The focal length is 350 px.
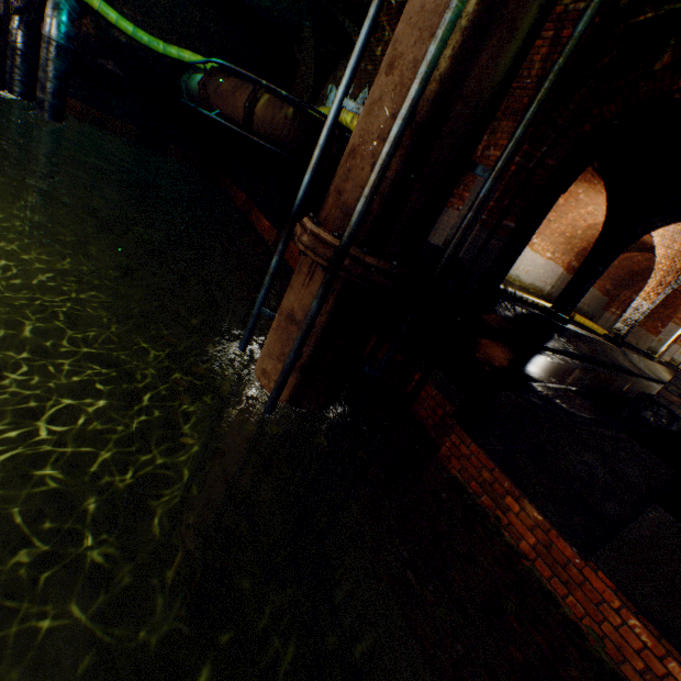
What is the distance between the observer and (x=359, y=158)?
2.86m

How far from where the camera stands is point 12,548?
5.01 m

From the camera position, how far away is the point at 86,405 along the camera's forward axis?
7538 millimetres

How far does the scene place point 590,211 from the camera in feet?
47.5

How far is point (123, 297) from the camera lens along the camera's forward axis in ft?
37.9

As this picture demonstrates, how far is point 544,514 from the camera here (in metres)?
3.08

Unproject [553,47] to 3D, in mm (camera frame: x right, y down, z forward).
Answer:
(3216, -4425, 5340)

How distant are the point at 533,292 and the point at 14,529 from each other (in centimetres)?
1988

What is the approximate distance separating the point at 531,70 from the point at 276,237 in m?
6.03

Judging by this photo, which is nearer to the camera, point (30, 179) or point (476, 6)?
point (476, 6)

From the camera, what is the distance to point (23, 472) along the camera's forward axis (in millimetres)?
5771

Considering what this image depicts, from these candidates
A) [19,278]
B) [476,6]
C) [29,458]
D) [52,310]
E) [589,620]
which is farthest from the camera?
[19,278]

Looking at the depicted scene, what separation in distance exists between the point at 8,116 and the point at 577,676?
18.2 metres

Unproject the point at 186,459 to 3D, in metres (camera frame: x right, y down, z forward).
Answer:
(-3.11, 2.40, 7.08)

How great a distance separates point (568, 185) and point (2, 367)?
464 inches

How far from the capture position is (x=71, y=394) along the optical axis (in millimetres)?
7660

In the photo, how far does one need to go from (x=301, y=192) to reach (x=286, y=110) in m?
5.74

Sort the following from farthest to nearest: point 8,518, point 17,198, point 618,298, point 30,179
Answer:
1. point 618,298
2. point 17,198
3. point 30,179
4. point 8,518

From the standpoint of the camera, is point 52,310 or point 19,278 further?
point 19,278

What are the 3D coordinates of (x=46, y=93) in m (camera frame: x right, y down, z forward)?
(-8.31, -6.97, 10.07)

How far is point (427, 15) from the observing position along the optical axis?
8.09 ft

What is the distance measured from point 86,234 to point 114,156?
323 cm

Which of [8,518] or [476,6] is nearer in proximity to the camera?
[476,6]
